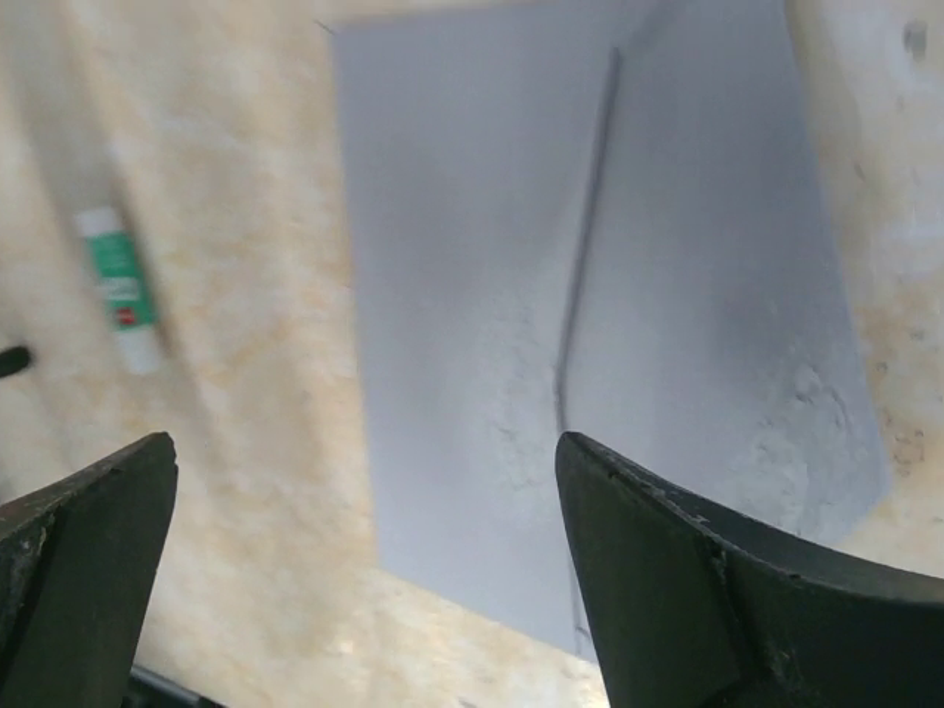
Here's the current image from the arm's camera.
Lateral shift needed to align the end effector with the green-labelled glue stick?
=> 12.3 centimetres to the left
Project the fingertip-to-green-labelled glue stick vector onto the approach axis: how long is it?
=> 15.0 centimetres
